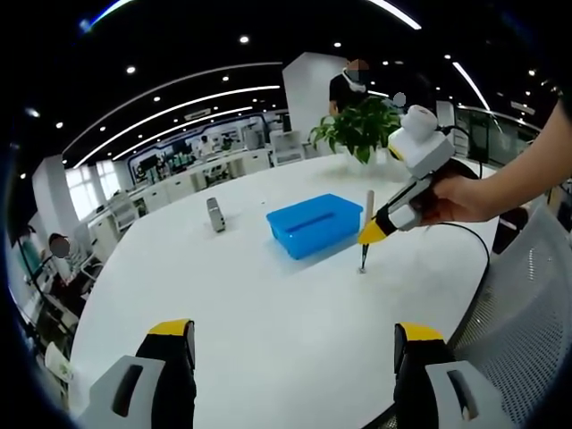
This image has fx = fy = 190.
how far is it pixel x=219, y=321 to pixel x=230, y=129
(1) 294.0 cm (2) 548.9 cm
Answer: (2) 548.9 cm
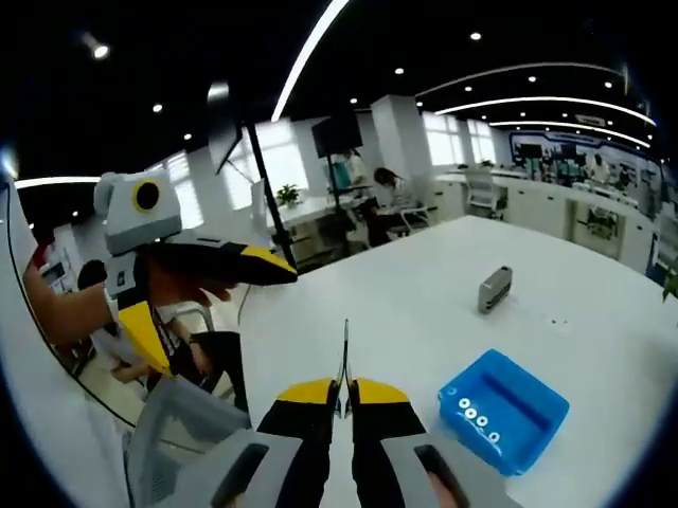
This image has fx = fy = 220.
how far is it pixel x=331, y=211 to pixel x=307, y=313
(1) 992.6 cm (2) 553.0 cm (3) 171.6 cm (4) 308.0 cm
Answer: (3) 171.6 cm
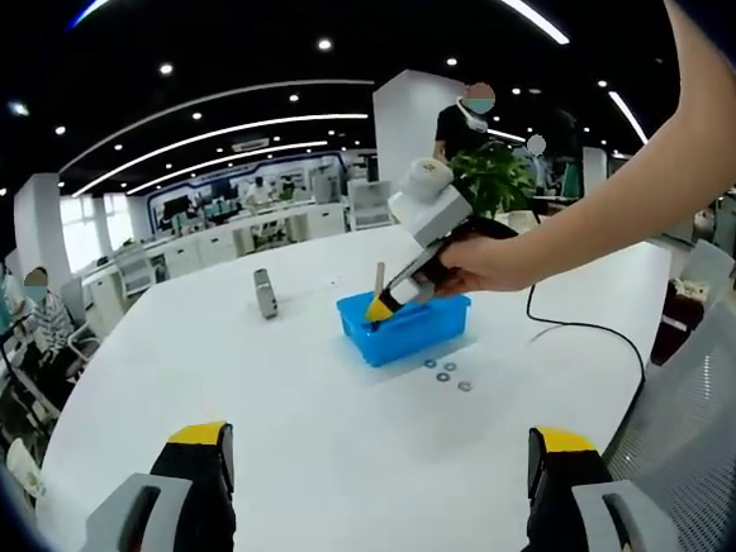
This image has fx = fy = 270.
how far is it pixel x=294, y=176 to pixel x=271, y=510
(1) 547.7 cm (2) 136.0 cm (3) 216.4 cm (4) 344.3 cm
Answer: (1) 547.7 cm
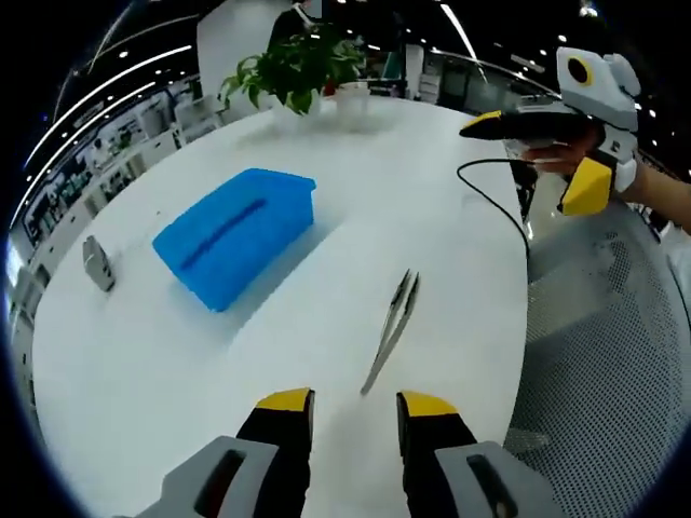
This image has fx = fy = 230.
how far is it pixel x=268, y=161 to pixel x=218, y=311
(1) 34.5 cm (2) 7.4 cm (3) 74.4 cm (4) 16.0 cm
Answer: (1) 34.5 cm
